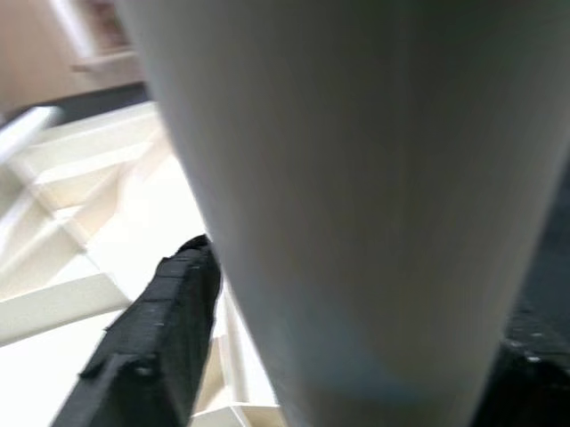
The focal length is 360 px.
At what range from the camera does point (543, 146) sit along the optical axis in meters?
0.049

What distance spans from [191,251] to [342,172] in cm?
5.2

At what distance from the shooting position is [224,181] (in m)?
0.056

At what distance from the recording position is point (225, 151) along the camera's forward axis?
2.05 inches

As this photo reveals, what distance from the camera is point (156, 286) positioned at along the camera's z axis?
0.072 meters

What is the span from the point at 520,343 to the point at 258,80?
6.0cm

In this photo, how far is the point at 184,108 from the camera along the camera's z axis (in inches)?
2.09

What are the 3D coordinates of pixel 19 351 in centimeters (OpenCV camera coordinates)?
(-18.7, 10.2, 25.3)

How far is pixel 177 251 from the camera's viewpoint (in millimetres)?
89

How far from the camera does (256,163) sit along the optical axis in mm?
50

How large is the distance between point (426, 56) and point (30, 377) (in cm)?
29.6

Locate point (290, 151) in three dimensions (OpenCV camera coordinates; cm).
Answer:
(0.1, -0.7, 4.7)

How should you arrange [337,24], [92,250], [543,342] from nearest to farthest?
[337,24] < [543,342] < [92,250]

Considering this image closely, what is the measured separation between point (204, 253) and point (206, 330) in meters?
0.017

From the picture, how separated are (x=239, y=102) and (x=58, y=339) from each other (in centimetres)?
27.9

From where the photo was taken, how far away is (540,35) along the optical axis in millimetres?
42

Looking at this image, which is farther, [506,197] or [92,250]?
[92,250]

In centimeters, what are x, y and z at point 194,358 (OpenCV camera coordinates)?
(-1.8, 3.0, 7.3)

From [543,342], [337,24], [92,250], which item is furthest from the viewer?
[92,250]

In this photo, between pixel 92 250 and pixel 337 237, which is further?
pixel 92 250

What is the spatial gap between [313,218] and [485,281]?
3.0cm

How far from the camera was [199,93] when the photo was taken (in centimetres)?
4.9
